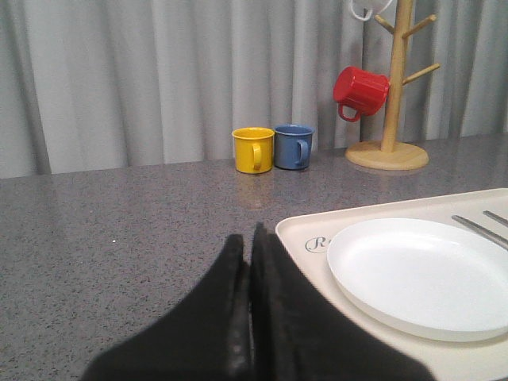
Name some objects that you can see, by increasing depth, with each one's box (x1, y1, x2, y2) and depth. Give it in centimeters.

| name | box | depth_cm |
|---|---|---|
| white plate | [327, 218, 508, 341] | 39.3 |
| beige tray | [275, 188, 508, 381] | 47.6 |
| gray metal utensil | [452, 215, 508, 250] | 49.1 |
| yellow mug | [232, 127, 275, 174] | 66.8 |
| red mug | [333, 67, 390, 122] | 67.0 |
| blue mug | [274, 124, 315, 170] | 68.9 |
| wooden mug tree | [346, 0, 440, 170] | 75.4 |

